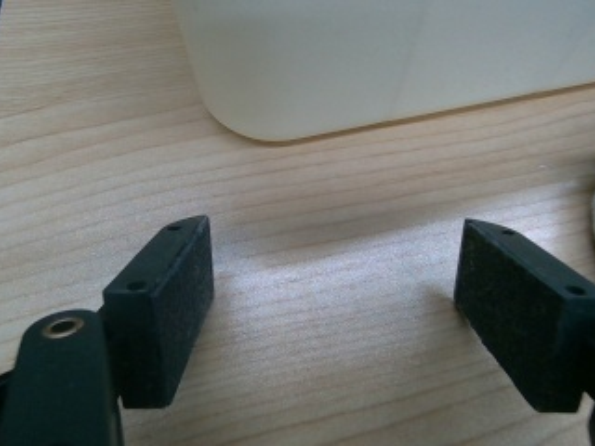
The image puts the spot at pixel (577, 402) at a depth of 67 millimetres.
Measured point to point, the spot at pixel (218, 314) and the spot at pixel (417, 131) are 88 millimetres apart.
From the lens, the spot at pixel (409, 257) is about 113 millimetres away.
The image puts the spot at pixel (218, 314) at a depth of 104 millimetres.
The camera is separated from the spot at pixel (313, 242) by 115 millimetres.
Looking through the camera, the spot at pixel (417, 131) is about 136 millimetres away.
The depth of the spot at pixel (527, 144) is 135 millimetres.
